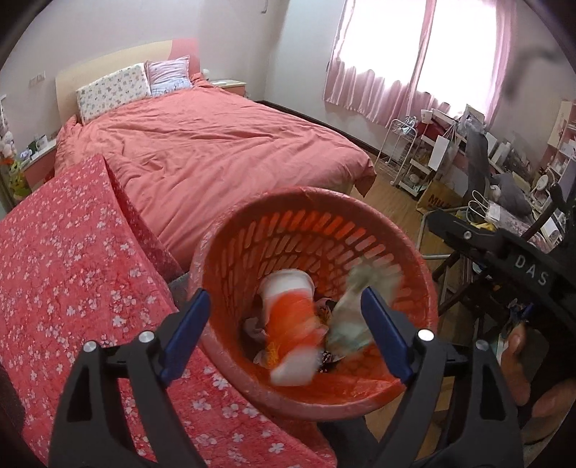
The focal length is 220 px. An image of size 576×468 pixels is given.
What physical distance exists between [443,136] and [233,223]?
5.798 feet

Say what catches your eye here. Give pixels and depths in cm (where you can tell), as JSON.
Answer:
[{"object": "pale green crumpled wrapper", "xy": [355, 305]}, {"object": "red-and-white paper cup", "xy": [291, 324]}, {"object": "red slatted plastic basket", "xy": [310, 216], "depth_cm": 32.0}, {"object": "bed", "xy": [208, 144], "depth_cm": 85.9}, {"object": "red flowered table", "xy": [64, 273]}]

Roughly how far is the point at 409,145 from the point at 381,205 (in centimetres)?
75.7

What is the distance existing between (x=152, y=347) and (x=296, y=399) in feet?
0.42

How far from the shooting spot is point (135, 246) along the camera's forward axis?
19.0 centimetres

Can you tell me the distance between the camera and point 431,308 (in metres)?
0.20

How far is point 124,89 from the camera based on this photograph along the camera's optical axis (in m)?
1.14

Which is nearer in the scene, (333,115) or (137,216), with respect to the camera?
(137,216)

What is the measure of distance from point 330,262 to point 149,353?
33.2cm

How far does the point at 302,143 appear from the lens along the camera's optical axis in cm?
91.6

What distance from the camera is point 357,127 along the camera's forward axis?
2.14 m

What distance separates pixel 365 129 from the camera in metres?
2.08

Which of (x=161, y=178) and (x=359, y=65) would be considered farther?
(x=359, y=65)

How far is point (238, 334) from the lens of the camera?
0.36m

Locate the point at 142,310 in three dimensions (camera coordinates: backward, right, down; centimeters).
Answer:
(-14.8, -11.9, 6.2)

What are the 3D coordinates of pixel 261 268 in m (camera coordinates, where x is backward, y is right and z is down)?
(-0.364, -0.042, 0.054)

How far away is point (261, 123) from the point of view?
1.07 meters

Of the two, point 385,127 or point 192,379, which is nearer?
point 192,379
